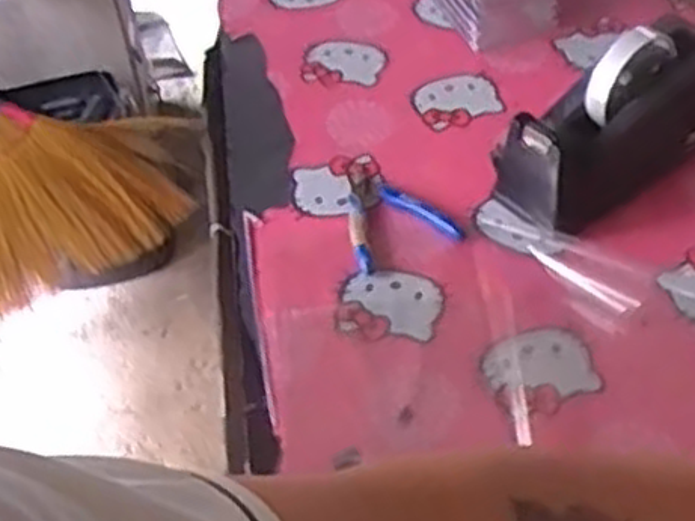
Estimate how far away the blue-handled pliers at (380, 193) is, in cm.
85.2
